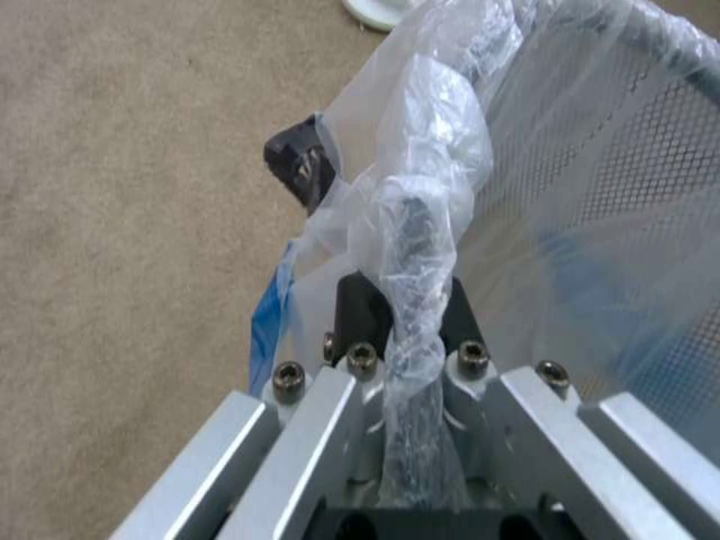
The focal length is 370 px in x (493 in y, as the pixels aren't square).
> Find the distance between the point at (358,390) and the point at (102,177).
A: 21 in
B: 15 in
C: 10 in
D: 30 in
A
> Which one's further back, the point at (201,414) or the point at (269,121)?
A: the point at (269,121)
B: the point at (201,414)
A
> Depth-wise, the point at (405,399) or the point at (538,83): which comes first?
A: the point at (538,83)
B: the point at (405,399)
B
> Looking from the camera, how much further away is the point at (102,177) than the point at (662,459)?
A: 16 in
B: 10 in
A
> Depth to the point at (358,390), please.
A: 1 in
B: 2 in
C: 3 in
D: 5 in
C
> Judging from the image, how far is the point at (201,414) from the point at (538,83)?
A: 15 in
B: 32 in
A
